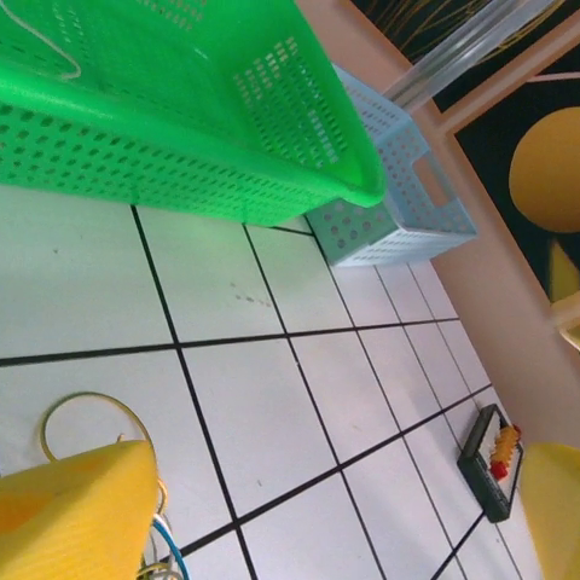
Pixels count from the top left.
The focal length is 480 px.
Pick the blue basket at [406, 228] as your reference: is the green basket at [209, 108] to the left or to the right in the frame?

left

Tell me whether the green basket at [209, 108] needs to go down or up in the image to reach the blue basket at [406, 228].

down

